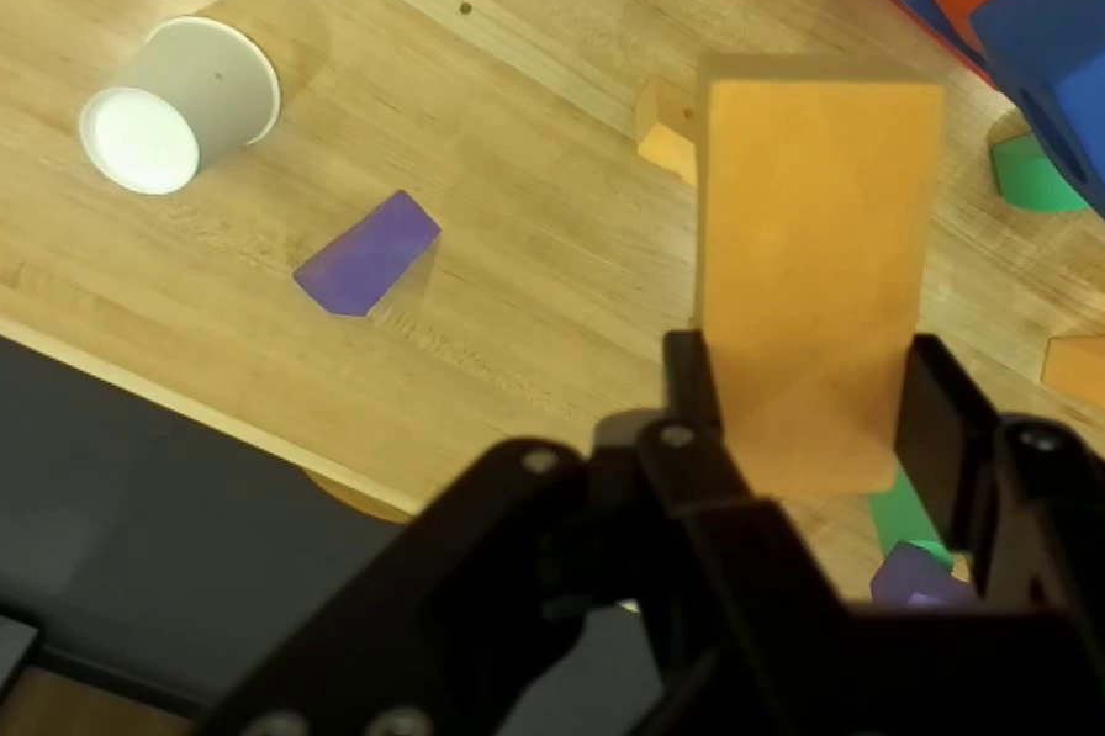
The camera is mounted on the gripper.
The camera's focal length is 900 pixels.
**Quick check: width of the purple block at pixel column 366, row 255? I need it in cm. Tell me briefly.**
Looks like 4.4 cm.

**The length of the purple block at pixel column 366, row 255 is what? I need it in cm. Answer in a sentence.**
I make the purple block at pixel column 366, row 255 about 9.0 cm.

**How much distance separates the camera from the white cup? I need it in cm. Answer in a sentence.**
The camera is 47.6 cm from the white cup.

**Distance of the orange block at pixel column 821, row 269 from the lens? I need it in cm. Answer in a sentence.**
It's about 15.8 cm away.

